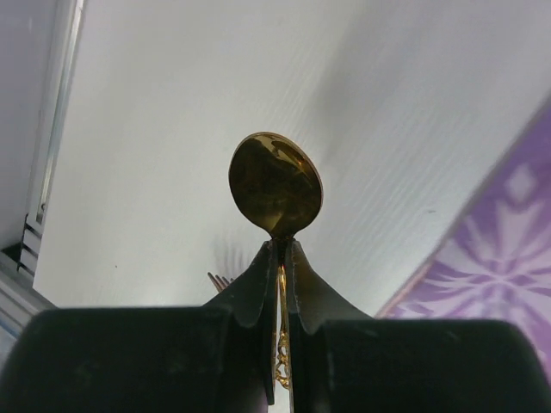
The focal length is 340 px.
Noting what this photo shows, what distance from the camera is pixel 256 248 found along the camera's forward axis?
248 millimetres

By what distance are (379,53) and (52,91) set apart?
0.264 meters

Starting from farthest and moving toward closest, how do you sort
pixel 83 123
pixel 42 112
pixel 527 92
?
1. pixel 42 112
2. pixel 83 123
3. pixel 527 92

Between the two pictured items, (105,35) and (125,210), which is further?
(125,210)

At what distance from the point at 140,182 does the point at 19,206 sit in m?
0.185

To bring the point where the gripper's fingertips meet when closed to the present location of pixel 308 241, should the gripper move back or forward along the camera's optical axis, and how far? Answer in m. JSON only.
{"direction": "forward", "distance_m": 0.083}

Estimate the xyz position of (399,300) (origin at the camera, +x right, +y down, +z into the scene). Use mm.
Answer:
(79, 62, 221)

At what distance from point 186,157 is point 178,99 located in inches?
1.62

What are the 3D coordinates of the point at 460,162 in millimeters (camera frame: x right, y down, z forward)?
(100, -25, 185)

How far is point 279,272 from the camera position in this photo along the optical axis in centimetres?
10.9

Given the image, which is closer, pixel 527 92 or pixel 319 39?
pixel 527 92

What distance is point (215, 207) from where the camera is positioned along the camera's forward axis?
9.85 inches

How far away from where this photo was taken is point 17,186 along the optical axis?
0.341 meters

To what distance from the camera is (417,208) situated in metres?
0.200

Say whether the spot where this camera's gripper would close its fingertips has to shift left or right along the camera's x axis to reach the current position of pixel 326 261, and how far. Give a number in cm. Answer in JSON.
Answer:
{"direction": "right", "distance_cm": 3.1}

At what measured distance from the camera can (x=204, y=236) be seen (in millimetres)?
262

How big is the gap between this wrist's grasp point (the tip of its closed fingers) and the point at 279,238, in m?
0.011

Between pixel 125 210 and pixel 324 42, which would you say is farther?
pixel 125 210

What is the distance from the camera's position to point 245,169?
0.131 m

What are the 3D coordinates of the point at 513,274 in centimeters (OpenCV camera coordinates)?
(13.5, 3.9, 19.2)

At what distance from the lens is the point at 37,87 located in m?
0.288

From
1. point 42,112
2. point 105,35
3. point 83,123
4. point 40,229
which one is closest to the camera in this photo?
point 105,35

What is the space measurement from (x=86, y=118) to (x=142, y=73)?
2.73 inches

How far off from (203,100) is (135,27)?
0.069m

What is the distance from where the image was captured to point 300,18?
0.190 metres

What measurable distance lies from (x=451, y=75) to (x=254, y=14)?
0.384 feet

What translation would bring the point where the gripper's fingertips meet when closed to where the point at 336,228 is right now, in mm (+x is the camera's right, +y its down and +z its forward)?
(36, -5, 73)
